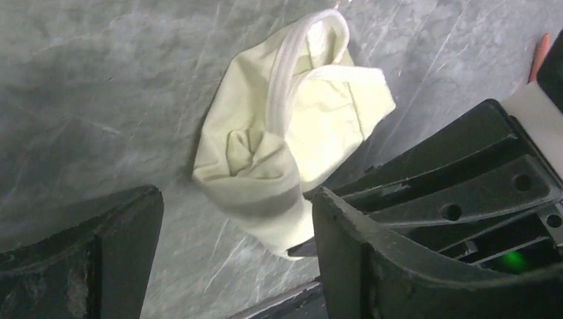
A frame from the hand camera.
Between the point at (x=366, y=201) and the point at (x=83, y=126), the object deeper in the scene is the point at (x=366, y=201).
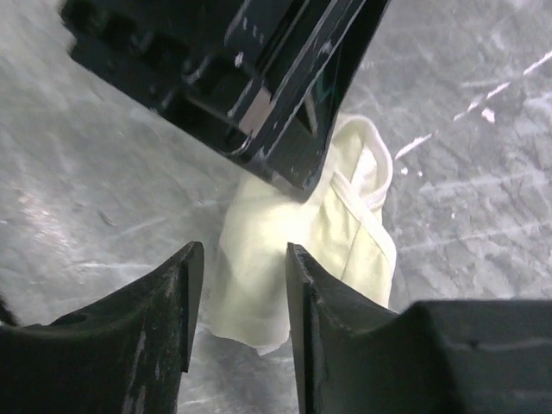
Between the point at (x=347, y=366) and the point at (x=159, y=350), the object deeper in the scene is the point at (x=159, y=350).
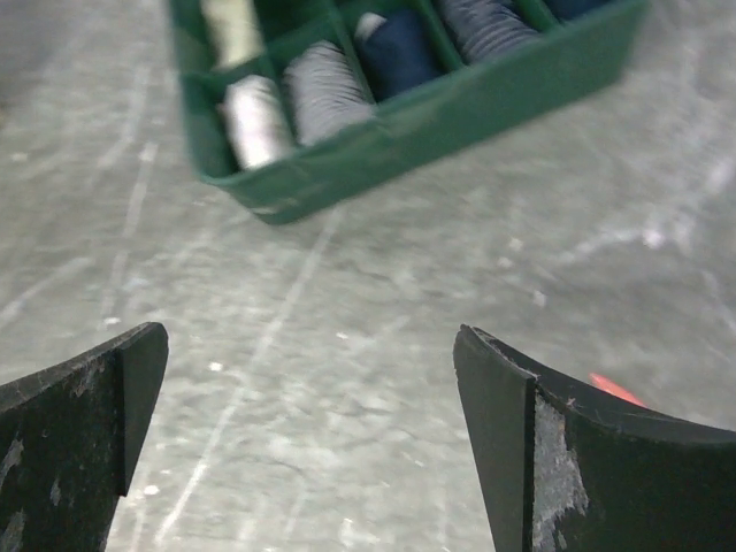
Between the point at (x=569, y=384) and the point at (x=355, y=388), the object deeper in the scene is the point at (x=355, y=388).
